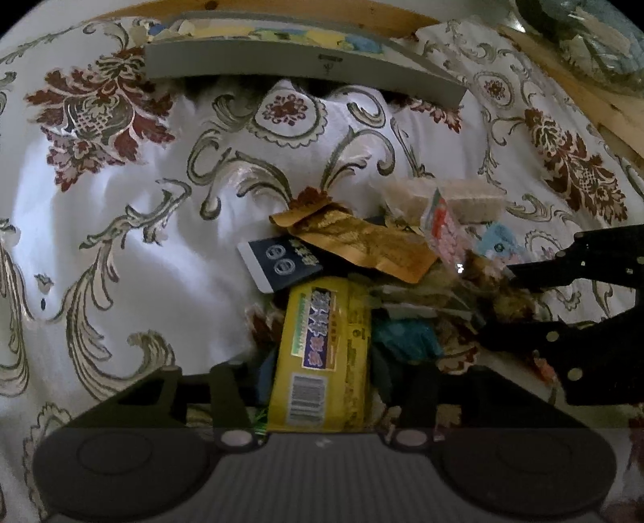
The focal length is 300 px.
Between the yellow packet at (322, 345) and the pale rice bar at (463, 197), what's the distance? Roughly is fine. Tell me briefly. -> Best guess: 17 cm.
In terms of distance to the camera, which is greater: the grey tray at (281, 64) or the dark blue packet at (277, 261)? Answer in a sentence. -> My answer is the grey tray.
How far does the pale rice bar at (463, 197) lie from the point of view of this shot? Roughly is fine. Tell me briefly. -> About 22 cm.
